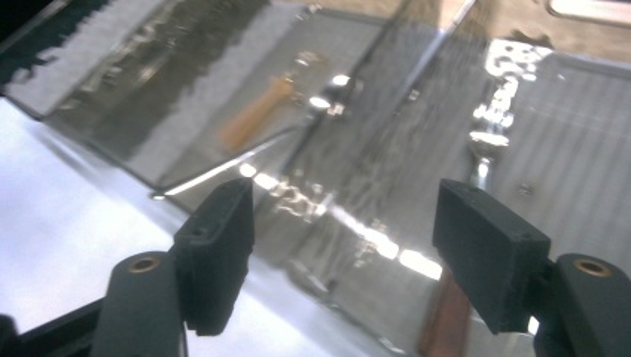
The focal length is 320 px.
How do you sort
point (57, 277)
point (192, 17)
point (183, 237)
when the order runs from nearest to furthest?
point (183, 237)
point (57, 277)
point (192, 17)

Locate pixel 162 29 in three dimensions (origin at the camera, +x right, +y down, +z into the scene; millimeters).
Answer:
(-137, -137, 291)

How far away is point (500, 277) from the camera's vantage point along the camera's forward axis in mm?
71

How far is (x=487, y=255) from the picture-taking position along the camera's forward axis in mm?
75

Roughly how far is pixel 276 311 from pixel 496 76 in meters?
0.24

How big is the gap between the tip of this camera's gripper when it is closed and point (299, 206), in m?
0.09

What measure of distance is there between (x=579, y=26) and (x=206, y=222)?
0.29 metres

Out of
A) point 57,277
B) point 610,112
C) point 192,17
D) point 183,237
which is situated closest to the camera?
point 183,237

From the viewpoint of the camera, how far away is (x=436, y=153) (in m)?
0.24

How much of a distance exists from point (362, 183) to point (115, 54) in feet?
0.78

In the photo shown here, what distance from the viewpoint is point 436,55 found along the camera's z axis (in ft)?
0.62

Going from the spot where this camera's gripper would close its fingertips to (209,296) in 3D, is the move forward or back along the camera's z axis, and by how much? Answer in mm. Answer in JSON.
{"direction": "back", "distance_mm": 43}

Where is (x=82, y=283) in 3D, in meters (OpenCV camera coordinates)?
(-0.186, 0.083, 0.257)

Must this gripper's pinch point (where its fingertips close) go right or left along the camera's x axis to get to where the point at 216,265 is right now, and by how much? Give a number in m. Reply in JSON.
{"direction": "left", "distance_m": 0.030}

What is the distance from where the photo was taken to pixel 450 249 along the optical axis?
0.301ft

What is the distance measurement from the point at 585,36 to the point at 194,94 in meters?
0.33

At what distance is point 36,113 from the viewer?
0.25 metres

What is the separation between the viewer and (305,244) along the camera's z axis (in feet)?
0.49

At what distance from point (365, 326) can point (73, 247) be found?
0.25 m

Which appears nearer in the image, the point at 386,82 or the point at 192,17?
the point at 386,82

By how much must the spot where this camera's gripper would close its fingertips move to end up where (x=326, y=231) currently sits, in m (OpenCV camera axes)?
(-0.003, 0.017, 0.050)

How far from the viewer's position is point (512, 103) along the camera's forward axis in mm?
243

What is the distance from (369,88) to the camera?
21.4 centimetres

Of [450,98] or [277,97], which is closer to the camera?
[450,98]

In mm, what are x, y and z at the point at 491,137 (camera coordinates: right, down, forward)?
(129, -31, 234)

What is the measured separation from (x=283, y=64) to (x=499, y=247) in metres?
0.29
